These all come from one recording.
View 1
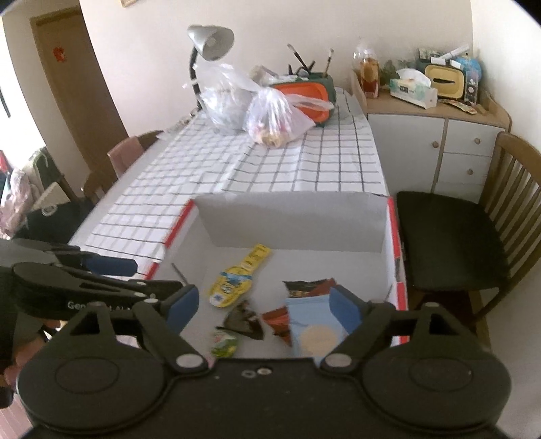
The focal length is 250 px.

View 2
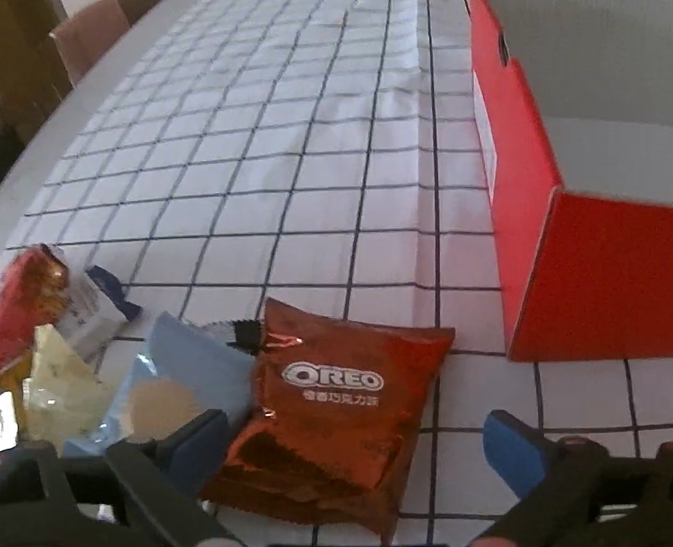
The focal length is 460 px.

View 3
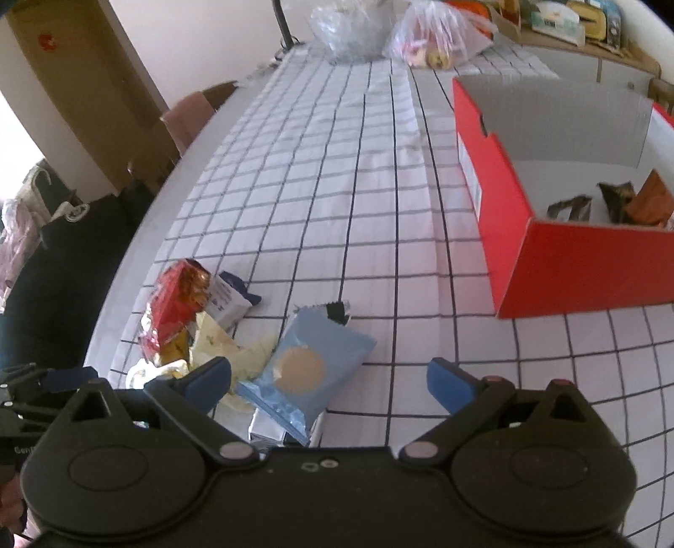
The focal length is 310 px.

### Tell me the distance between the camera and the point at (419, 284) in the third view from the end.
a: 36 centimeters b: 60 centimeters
b

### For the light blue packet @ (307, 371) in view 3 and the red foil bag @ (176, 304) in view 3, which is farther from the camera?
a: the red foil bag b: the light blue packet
a

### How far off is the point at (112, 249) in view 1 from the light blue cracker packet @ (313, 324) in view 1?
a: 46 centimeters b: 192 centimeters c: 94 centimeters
a

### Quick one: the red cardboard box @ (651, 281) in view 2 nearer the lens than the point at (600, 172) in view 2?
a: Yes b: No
a

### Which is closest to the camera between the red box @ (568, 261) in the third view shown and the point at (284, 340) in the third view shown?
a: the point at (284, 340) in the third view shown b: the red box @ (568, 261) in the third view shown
b

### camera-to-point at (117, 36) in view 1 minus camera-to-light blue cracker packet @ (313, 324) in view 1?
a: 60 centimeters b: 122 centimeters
a

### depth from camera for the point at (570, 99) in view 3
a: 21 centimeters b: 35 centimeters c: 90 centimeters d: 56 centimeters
a

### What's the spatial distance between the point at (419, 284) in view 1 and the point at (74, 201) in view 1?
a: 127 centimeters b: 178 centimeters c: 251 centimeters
a

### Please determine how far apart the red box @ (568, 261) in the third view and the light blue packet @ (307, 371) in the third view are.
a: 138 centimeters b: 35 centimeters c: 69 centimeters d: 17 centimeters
d

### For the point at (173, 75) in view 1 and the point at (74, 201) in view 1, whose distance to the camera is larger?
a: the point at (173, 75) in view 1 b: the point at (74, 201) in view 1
a

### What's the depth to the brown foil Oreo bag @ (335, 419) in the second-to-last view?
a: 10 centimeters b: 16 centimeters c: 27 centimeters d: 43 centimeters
b

